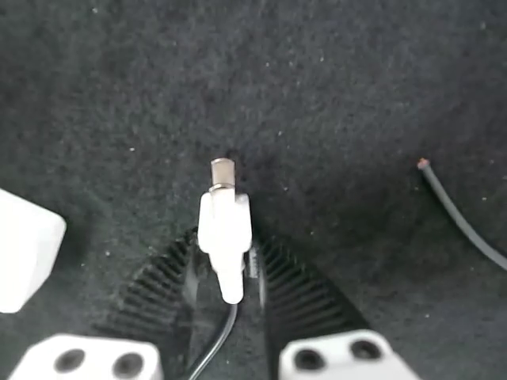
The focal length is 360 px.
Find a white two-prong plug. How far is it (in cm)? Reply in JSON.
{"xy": [223, 225], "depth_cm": 10.4}
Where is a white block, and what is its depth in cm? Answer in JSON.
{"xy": [24, 249], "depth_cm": 10.9}
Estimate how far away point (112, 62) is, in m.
0.092
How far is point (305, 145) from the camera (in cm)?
10.0
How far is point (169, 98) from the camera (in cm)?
9.5
